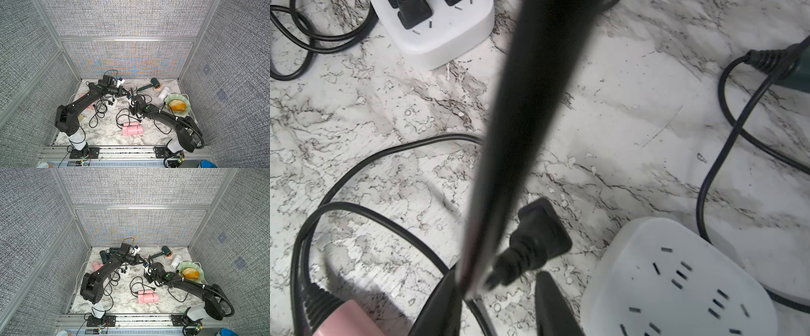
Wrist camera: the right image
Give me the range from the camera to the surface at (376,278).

Roughly 0.207 meters.

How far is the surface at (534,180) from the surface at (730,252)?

Roughly 0.158 meters.

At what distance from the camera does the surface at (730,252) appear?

Roughly 0.245 meters.

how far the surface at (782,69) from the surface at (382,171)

Roughly 0.350 meters.

